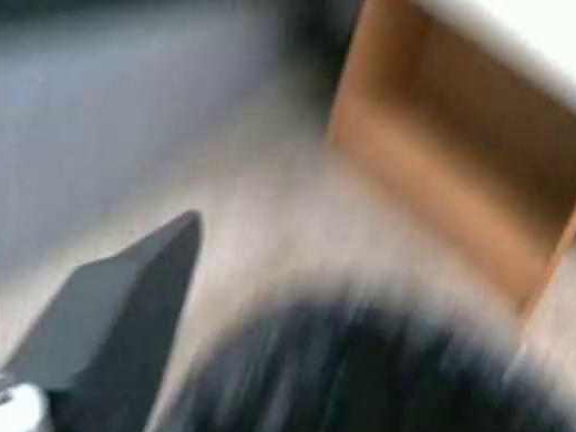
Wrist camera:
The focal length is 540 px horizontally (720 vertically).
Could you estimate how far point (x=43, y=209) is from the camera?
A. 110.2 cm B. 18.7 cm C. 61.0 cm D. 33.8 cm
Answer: C.
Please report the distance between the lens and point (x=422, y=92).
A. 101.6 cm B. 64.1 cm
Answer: A.
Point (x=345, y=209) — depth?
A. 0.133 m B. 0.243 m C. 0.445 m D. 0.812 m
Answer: D.
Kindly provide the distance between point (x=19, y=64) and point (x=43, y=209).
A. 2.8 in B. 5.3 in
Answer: B.
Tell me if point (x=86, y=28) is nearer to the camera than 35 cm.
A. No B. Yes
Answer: A.
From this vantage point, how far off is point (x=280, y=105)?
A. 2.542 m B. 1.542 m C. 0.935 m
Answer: C.
